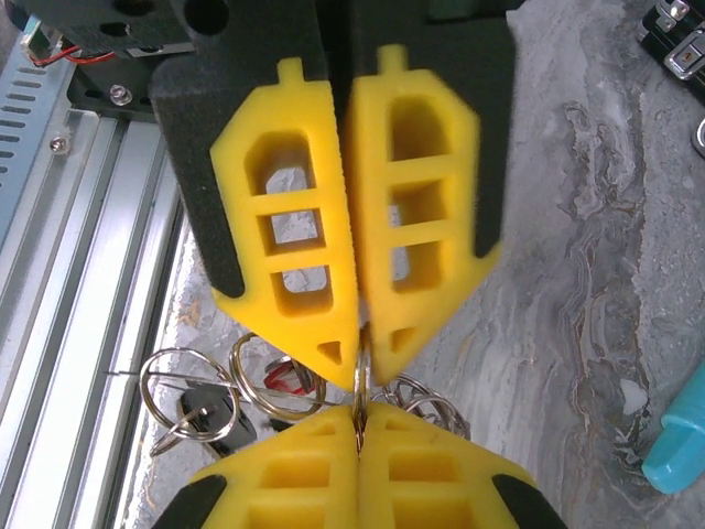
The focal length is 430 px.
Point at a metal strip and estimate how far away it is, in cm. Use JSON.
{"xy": [69, 412], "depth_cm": 22.9}
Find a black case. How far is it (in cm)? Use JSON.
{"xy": [674, 27], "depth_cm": 33.9}
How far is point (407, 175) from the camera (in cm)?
7.3
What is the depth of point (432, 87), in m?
0.067
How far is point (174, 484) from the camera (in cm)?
22.3
